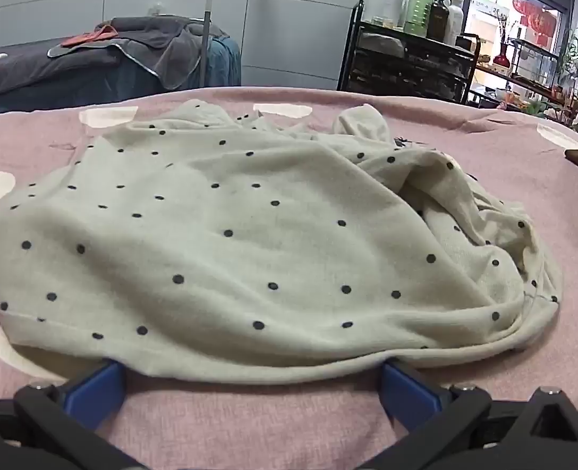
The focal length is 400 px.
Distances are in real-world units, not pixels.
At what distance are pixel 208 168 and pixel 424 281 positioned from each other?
0.453ft

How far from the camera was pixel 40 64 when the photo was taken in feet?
2.462

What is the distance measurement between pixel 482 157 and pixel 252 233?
30.4 centimetres

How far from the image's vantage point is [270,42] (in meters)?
1.397

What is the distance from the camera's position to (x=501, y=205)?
24.7 cm

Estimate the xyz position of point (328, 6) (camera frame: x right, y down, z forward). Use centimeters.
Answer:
(16.5, -86.1, 131.9)

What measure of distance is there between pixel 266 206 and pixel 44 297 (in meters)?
0.118

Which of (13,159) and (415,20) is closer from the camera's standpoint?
(13,159)

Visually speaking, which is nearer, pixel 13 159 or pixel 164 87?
pixel 13 159

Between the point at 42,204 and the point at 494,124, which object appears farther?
the point at 494,124

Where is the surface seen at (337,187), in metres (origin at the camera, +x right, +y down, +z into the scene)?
(0.026, -0.025, 0.212)

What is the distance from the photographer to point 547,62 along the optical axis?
3.870 m

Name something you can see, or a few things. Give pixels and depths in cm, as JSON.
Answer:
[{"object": "pink bedsheet", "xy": [247, 432], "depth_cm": 12.3}]

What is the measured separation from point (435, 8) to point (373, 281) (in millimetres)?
1120

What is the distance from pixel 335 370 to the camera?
0.145 meters

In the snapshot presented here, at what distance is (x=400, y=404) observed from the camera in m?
0.118

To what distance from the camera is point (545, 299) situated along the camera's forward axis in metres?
0.172

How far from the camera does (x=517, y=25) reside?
12.601ft
